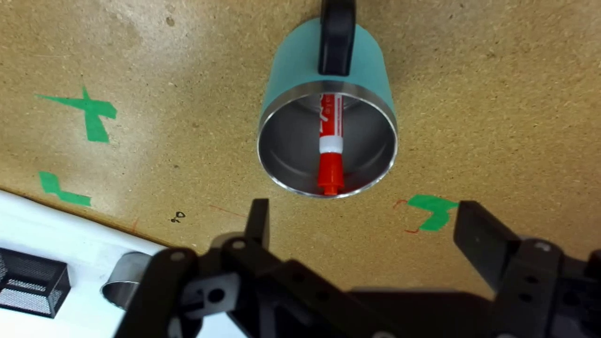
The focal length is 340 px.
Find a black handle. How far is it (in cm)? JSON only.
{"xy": [339, 46], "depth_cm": 17.9}
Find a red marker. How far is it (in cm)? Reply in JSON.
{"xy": [330, 181], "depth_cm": 22.9}
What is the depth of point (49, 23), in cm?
28.7
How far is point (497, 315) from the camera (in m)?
0.076
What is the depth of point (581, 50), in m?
0.266
